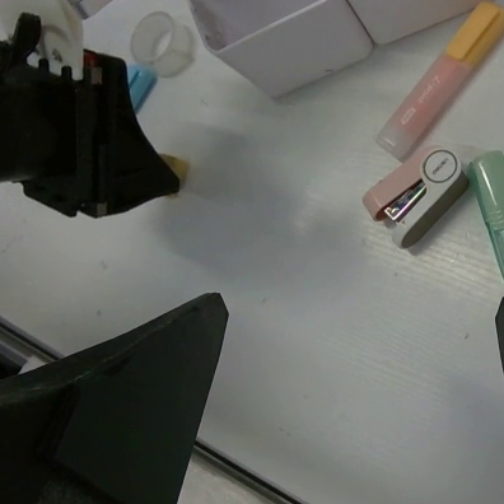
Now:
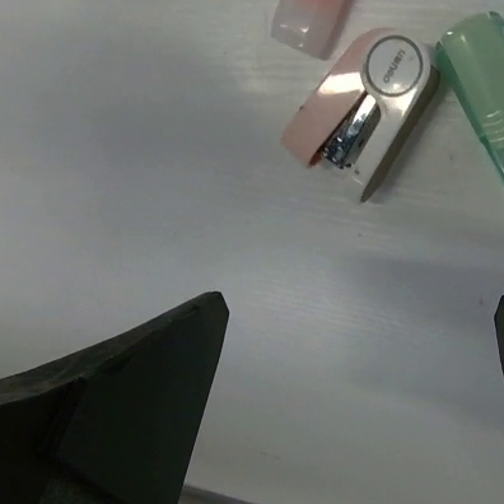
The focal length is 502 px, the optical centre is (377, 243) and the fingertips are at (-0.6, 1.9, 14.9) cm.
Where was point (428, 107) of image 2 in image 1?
[459, 200]
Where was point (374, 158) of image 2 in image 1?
[416, 215]
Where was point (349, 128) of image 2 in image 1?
[405, 198]
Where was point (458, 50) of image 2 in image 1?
[481, 167]
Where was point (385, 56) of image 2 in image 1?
[436, 160]
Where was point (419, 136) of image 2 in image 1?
[450, 219]
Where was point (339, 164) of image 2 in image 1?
[393, 219]
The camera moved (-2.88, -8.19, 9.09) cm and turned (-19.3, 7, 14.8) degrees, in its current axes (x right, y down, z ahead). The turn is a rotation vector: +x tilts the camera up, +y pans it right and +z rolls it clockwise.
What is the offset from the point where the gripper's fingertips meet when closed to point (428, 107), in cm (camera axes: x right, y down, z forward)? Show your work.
Match in image 1: (459, 200)
Lens distortion: small
With the camera's turn undone = (459, 200) rotated by (19.3, -7, -14.8) degrees = (364, 7)
Shift in y = 7 - 107 = -100 px
Pixels from centre = 7 - 243 = -236 px
Depth = (focal length * move down - pixels from centre * move ahead) / shift = (502 * (-8.19) - (-236) * 9.09) / (-100) = (-4111.38 - (-2145.24)) / (-100) = -1966.14 / (-100) = 19.7 cm
Right of the camera = (x - centre x) * depth / focal length = (428 - 377) * 19.7 / 502 = 2.0 cm
Down from the camera = (y - centre y) * depth / focal length = (107 - 243) * 19.7 / 502 = -5.3 cm
From the fingertips = (right, down, depth) - fingertips = (2.0, -5.3, 19.7) - (-0.6, 1.9, 14.9) = (2.6, -7.2, 4.8) cm
Between the fingers? no
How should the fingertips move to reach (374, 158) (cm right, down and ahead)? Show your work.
Match in image 1: (416, 215)
Lens distortion: small
With the camera's turn undone = (416, 215) rotated by (19.3, -7, -14.8) degrees = (323, 35)
Shift in y = 35 - 158 = -123 px
Pixels from centre = 35 - 243 = -208 px
Depth = (focal length * move down - pixels from centre * move ahead) / shift = (502 * (-8.19) - (-208) * 9.09) / (-123) = (-4111.38 - (-1890.72)) / (-123) = -2220.66 / (-123) = 18.1 cm
Right of the camera = (x - centre x) * depth / focal length = (374 - 377) * 18.1 / 502 = -0.1 cm
Down from the camera = (y - centre y) * depth / focal length = (158 - 243) * 18.1 / 502 = -3.1 cm
From the fingertips = (right, down, depth) - fingertips = (-0.1, -3.1, 18.1) - (-0.6, 1.9, 14.9) = (0.5, -5.0, 3.2) cm
Between the fingers? no
